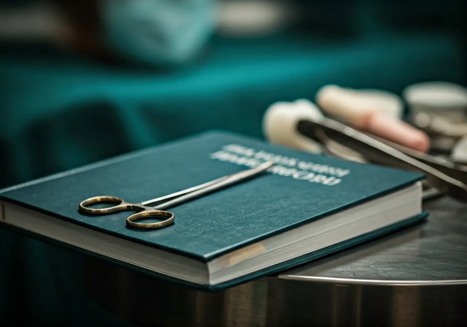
camera-to-surgical scissors located at [165, 200] distance: 72.3 cm.
how much farther the point at [114, 167] is than the point at [121, 247]: 13.7 cm.
viewer distance to the scissors blade located at [216, 185]: 74.3 cm.
sensor-to-point at [330, 219] distance: 69.7 cm.
